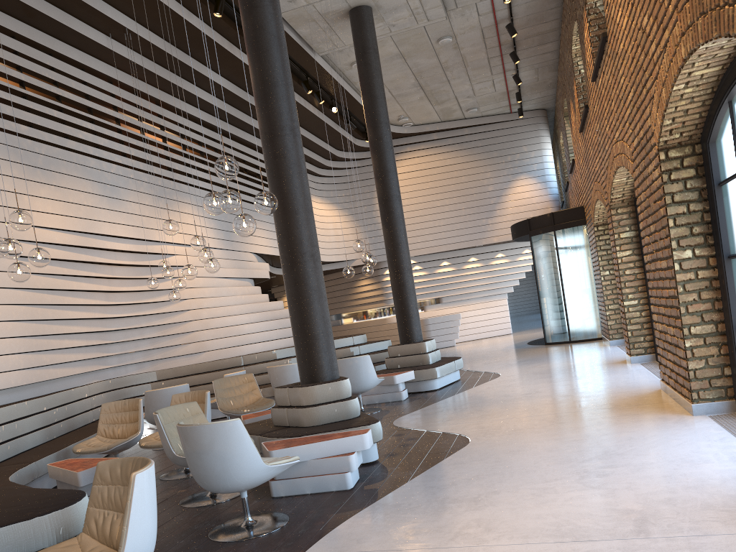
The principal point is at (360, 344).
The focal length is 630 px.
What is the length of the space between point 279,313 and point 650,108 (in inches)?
309

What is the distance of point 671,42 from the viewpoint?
4258 millimetres

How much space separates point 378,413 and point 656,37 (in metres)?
5.03

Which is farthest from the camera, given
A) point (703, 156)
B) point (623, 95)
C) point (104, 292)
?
point (104, 292)

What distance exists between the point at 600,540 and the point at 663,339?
12.3 feet

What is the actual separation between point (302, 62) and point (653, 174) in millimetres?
7876

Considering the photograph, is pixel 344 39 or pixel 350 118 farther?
pixel 350 118

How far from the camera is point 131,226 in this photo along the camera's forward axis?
914cm

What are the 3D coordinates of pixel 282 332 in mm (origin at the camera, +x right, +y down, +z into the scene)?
(-1434, -222, 11573)

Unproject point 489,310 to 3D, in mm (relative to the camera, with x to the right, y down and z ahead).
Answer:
(3931, -1031, 19391)

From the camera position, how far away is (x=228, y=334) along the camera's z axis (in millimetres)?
10888

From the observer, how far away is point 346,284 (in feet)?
63.8

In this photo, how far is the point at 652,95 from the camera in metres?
5.08

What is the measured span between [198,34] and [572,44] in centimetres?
618

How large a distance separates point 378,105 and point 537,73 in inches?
259

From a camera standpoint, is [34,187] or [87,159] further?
[87,159]

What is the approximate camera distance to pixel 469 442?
18.3 ft

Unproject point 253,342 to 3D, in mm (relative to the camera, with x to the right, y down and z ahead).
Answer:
(-1891, -37, 11169)

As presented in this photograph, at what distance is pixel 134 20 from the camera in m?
8.74

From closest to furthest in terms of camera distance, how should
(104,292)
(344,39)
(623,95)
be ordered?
(623,95), (104,292), (344,39)

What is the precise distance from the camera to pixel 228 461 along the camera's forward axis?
12.6 ft

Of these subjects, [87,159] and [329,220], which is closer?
[87,159]

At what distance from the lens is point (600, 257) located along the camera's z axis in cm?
1154
